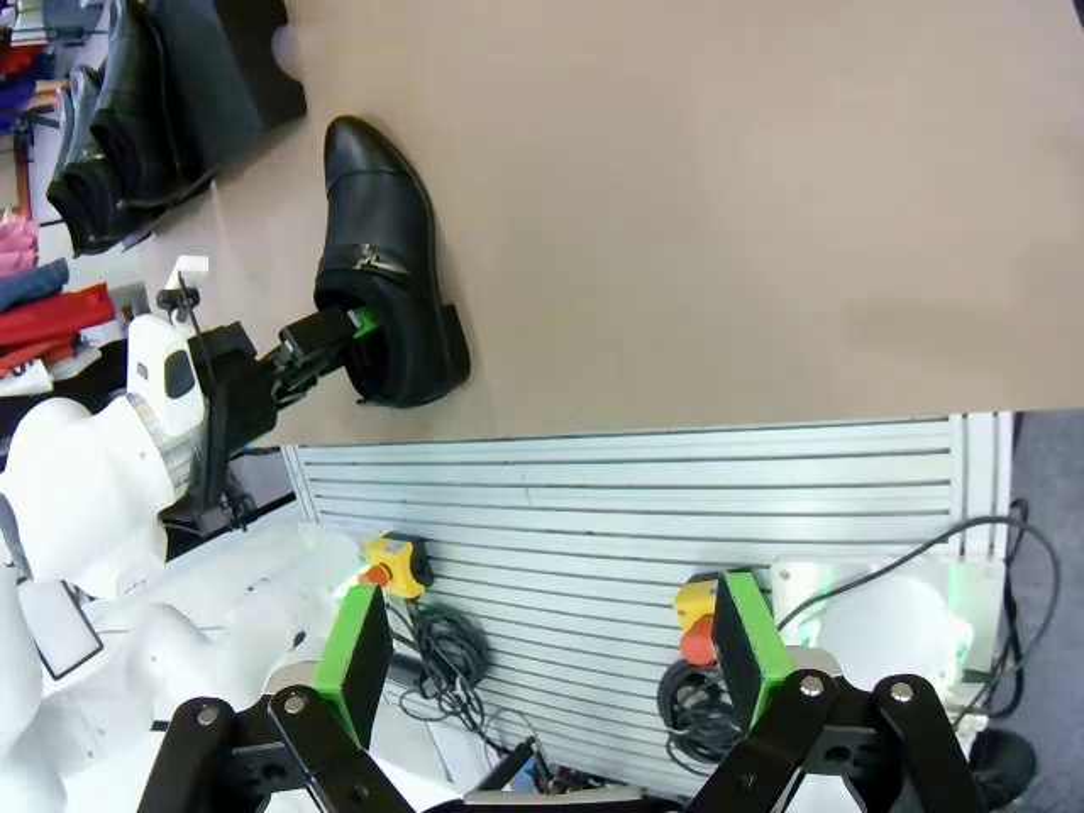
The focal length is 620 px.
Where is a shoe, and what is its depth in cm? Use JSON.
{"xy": [378, 266], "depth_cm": 46.6}
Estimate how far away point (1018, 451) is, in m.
1.040
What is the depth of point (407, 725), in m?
1.102
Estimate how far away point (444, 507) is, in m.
0.835
